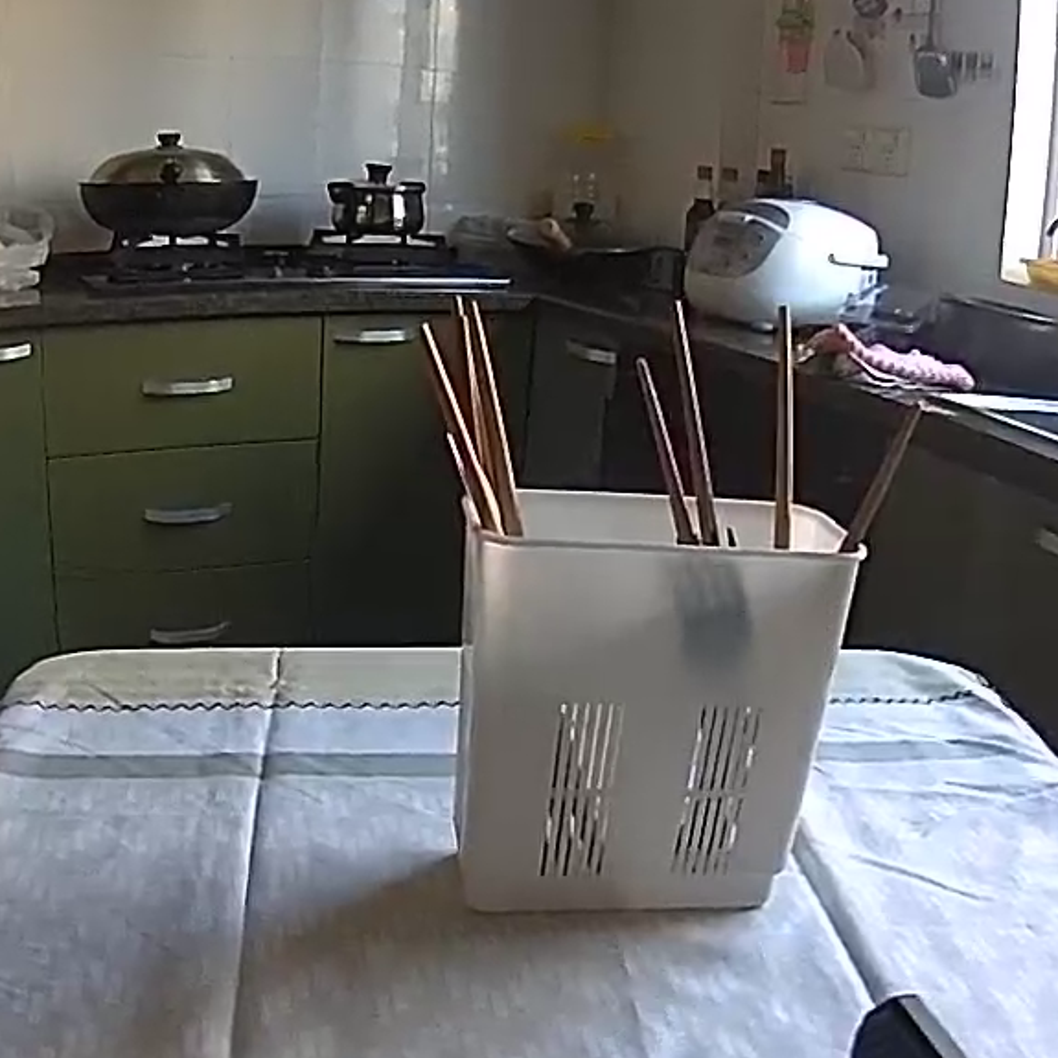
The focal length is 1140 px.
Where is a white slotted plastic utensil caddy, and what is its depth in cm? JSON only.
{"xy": [641, 683], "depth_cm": 39.8}
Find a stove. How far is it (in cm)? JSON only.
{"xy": [129, 269], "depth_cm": 187.5}
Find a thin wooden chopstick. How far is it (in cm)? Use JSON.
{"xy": [690, 517], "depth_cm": 42.8}
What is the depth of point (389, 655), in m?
0.67
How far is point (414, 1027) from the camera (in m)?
0.39
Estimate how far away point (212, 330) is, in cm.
176.0
